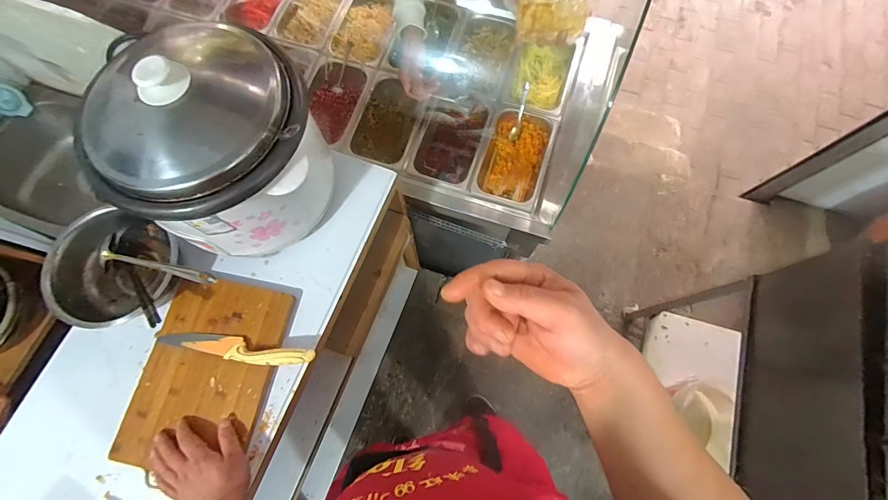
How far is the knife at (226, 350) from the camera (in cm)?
64.4
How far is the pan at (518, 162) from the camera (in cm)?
102.9
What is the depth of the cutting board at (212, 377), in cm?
64.1
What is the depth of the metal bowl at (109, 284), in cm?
67.4
